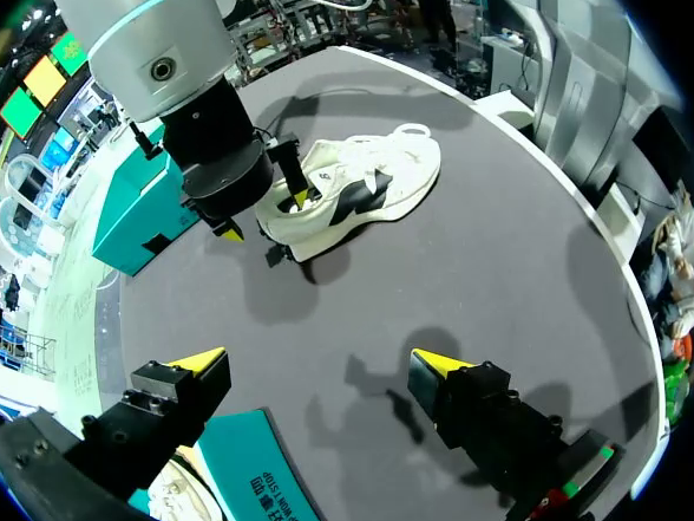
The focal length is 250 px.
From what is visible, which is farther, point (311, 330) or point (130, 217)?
point (130, 217)

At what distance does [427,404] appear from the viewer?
0.300 feet

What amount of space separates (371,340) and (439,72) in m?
2.59

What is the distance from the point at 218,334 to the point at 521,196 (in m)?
0.54

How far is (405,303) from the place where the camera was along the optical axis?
31.1cm

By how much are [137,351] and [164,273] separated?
0.19 metres

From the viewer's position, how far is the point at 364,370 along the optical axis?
0.29 m

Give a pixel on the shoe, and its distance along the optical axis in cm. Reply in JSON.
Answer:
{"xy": [362, 181], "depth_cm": 30.2}

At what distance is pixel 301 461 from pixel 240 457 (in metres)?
0.09

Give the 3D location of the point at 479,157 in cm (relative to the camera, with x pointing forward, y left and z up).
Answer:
(37.6, -24.1, 18.3)

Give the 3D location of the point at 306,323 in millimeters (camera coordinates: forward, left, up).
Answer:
(328, 55, -85)

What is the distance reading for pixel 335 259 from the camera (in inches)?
14.07

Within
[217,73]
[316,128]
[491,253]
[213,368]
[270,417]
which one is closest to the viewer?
[213,368]

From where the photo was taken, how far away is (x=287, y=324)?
0.33 metres

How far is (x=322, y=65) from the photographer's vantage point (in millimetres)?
668

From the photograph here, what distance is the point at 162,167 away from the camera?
1.986 feet

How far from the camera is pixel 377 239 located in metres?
0.36

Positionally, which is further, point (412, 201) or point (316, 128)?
point (316, 128)
